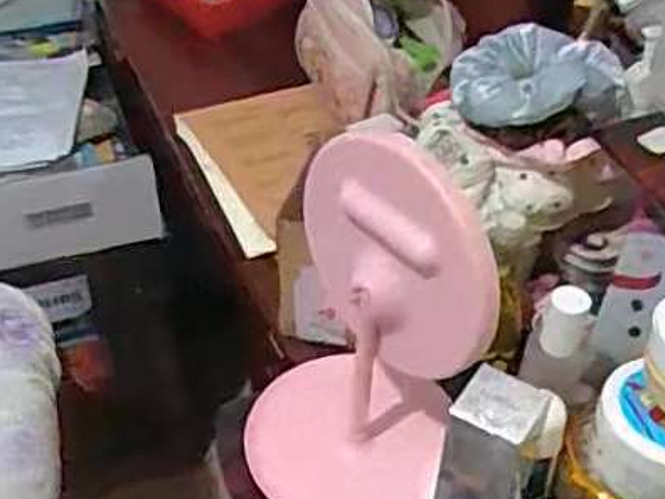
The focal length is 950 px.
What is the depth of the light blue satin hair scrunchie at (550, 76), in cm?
71.6
